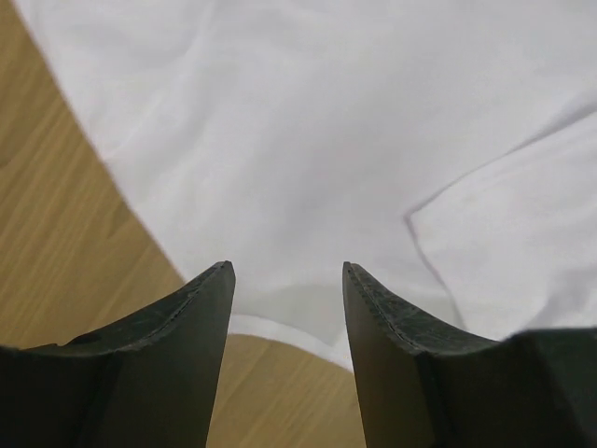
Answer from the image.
point column 215, row 170 depth estimate = 256 millimetres
point column 158, row 311 camera distance = 92 millimetres
depth reading for point column 487, row 14 = 240 millimetres
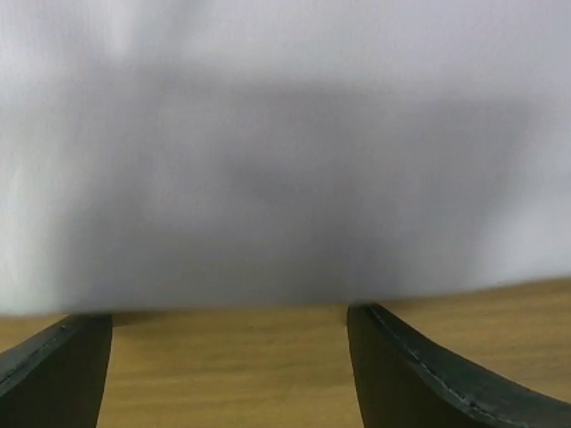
point column 69, row 372 depth estimate = 109 millimetres
point column 306, row 183 camera distance = 127 millimetres
depth reading for point column 208, row 209 = 129 millimetres
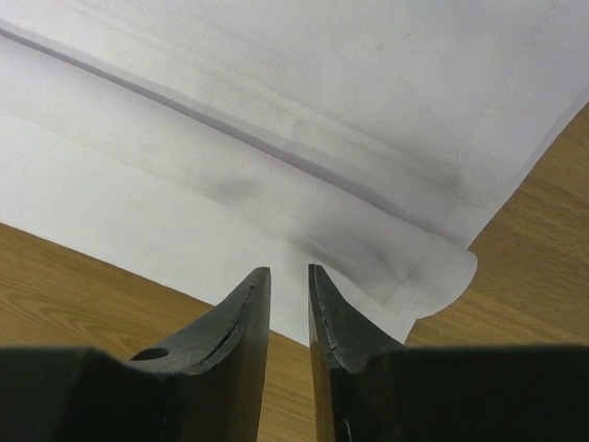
point column 560, row 244 depth estimate = 145 millimetres
point column 370, row 298 camera distance = 173 millimetres
depth reading for point column 219, row 394 = 60 millimetres
